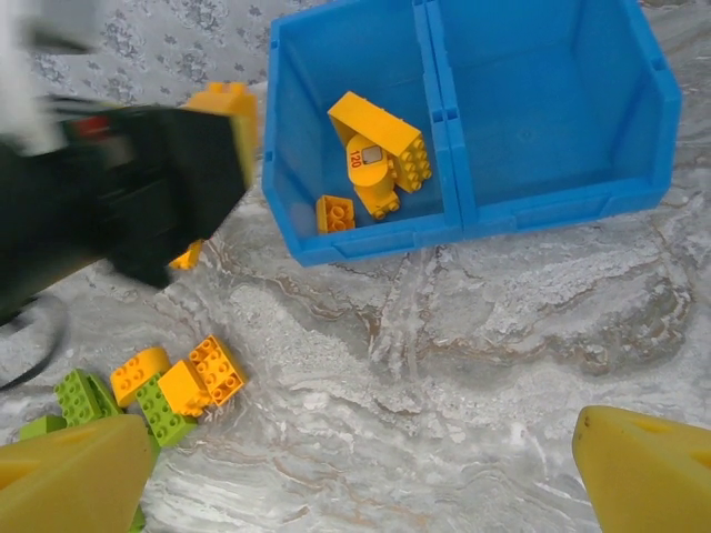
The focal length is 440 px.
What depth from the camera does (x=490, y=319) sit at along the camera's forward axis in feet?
1.227

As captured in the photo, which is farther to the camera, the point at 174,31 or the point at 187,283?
the point at 174,31

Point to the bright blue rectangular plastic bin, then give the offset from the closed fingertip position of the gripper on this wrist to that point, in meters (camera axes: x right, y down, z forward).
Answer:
(533, 210), offset (0.139, -0.080, 0.249)

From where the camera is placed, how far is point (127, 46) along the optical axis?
1.754 ft

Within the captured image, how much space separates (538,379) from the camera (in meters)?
0.345

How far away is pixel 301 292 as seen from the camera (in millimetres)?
436

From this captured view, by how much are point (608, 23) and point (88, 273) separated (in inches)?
23.69

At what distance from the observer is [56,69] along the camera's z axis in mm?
559

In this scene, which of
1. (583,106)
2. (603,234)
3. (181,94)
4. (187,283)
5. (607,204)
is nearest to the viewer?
(607,204)

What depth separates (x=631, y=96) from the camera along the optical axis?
0.329 meters

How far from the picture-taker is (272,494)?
1.210ft

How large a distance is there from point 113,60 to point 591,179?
0.580 metres

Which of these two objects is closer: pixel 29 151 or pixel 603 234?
pixel 29 151

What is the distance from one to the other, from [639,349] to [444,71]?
266mm

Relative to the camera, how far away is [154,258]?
0.547ft

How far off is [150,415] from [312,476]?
167 mm

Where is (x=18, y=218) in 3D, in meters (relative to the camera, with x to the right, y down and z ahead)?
(-0.110, -0.016, 0.140)

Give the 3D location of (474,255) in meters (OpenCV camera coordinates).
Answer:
(0.108, -0.010, 0.399)
